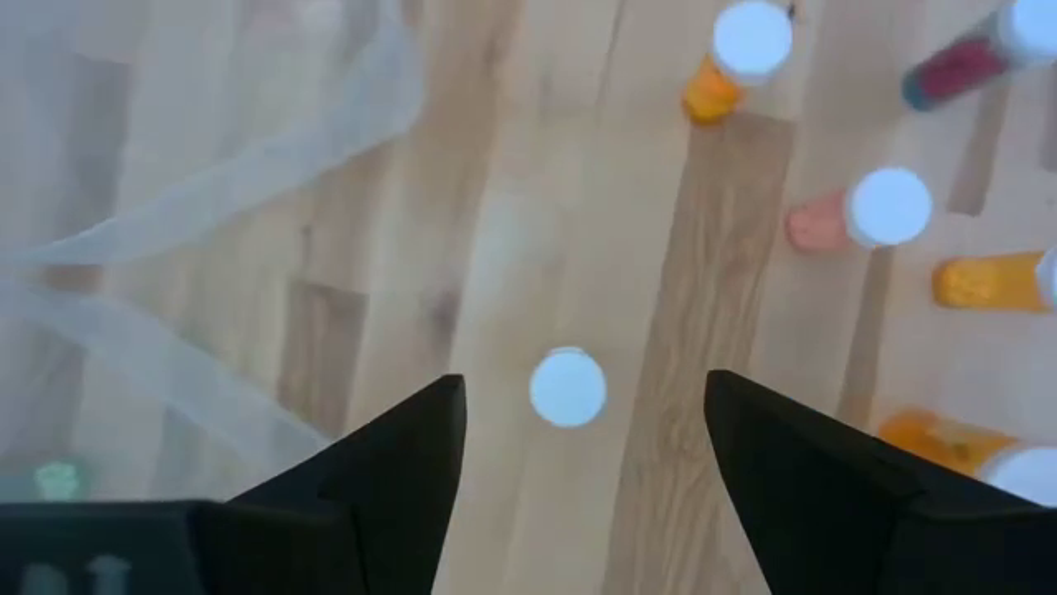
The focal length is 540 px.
What's the grasp width for the white-capped bottle (inches)? No need to be exact. Return JSON. Answer: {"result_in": 1}
Distance of the white-capped bottle from the lens (inches)? No need to be exact. Return JSON. Answer: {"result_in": 7}
